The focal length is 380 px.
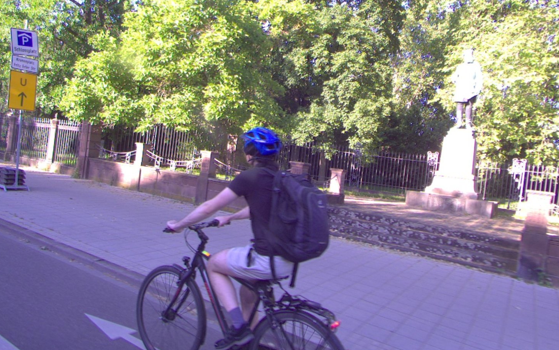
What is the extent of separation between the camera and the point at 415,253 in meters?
7.34

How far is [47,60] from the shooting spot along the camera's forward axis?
18.2 metres

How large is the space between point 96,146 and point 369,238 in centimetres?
1062

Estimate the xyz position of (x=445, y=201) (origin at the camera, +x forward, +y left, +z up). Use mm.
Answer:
(12323, -5454, -826)

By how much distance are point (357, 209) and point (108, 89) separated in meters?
8.15

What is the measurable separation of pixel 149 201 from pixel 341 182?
5.36 m

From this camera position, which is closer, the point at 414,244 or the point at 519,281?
the point at 519,281

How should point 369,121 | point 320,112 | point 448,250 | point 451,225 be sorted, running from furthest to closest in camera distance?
point 320,112
point 369,121
point 451,225
point 448,250

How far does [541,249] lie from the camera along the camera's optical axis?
6.19 metres

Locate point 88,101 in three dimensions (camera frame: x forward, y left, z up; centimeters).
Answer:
(1174, 575, 214)

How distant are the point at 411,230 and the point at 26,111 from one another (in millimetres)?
9708

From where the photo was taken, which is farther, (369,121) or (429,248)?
(369,121)

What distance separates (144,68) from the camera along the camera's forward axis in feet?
35.4

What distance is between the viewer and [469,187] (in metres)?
12.5

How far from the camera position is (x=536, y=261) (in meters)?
6.21

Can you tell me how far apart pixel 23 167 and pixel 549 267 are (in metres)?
18.1

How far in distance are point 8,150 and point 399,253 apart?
1791 cm

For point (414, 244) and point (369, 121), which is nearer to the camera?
point (414, 244)

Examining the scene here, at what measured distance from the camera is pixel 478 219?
36.7 ft

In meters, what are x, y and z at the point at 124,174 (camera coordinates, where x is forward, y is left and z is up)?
(12.78, 5.10, 0.04)

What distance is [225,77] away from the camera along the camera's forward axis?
999 cm

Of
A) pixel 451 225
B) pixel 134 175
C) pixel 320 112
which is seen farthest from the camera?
pixel 320 112

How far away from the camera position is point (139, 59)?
1073 centimetres
